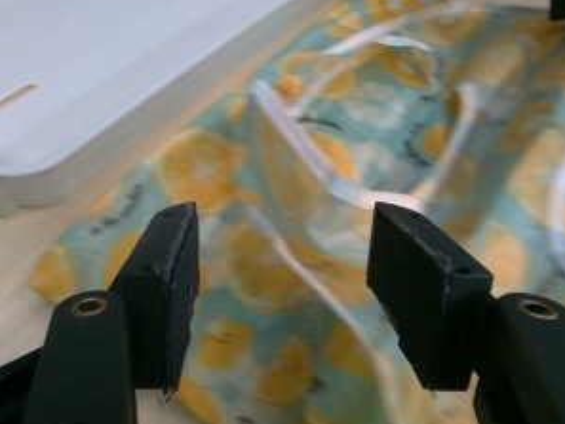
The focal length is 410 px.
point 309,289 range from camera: 18.1 centimetres
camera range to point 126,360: 5.6 centimetres
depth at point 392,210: 9.8 centimetres
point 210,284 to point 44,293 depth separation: 2.8 centimetres
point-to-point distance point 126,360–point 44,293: 13.3 centimetres
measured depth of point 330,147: 23.8 centimetres
